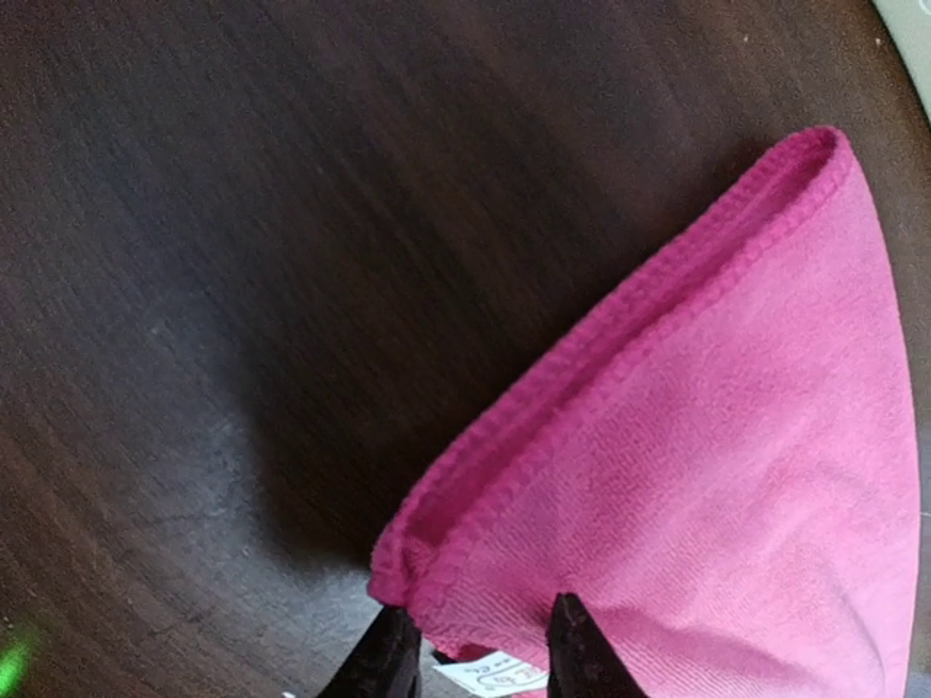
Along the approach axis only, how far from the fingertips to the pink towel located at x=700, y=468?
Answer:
Looks like 1.9 centimetres.
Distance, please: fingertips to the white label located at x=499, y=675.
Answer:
Approximately 2.6 centimetres.
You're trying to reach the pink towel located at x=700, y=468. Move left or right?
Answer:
That's right.
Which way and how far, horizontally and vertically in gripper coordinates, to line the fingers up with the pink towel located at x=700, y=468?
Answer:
It's 4.8 centimetres to the right and 2.4 centimetres up.
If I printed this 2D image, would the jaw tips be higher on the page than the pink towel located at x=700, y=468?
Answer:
No.
